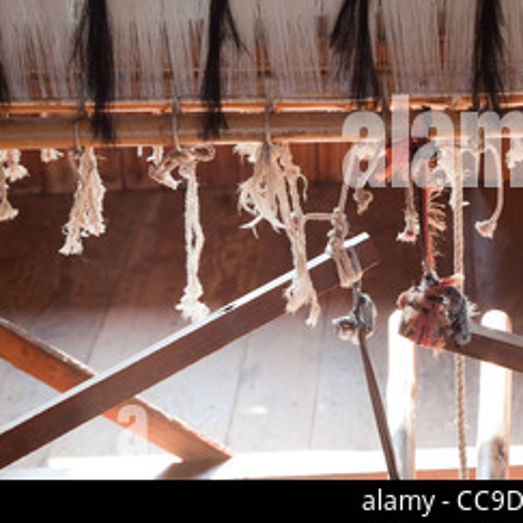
Question: Set the gripper width for the wooden post at pixel (401, 397): how wide is it in feet?
Answer: 0.1 ft

